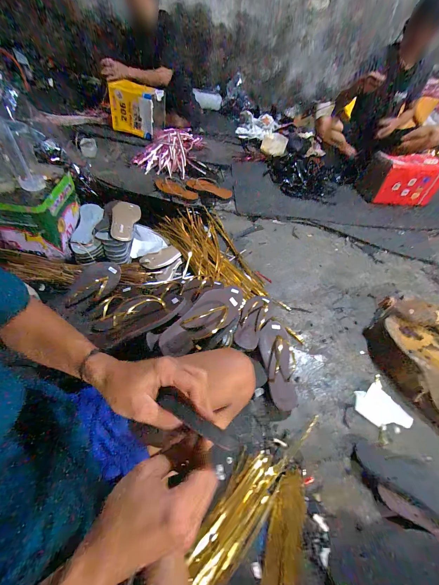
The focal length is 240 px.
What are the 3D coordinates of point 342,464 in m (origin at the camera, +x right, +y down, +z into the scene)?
(0.288, 0.403, 0.550)

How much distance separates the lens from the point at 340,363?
72.1cm

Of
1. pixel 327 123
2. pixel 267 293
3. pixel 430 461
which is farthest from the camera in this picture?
pixel 327 123

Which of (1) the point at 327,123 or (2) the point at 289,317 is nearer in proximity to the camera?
(2) the point at 289,317

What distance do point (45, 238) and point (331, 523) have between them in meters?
1.02

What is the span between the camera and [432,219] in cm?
130.5

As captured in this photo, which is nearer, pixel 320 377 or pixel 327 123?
pixel 320 377

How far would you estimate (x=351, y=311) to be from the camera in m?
0.86

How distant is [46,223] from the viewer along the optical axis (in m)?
0.70

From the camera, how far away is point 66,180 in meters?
0.75

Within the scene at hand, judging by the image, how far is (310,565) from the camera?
447mm

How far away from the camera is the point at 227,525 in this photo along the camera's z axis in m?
0.45

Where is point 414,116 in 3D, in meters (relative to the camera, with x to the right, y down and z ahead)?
(1.355, -1.223, 1.637)

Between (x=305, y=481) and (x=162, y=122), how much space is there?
1658 millimetres

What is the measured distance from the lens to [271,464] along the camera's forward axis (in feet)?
1.75

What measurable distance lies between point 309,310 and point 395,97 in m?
1.65

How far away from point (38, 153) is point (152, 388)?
3.629 ft

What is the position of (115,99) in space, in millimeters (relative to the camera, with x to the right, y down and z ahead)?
(-585, -1078, 1316)

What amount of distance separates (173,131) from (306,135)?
104.0 cm

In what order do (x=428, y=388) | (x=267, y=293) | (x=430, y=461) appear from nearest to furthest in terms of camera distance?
1. (x=430, y=461)
2. (x=428, y=388)
3. (x=267, y=293)

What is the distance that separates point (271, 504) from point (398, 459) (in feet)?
1.11

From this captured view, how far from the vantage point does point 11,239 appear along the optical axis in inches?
27.23

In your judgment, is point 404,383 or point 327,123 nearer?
point 404,383
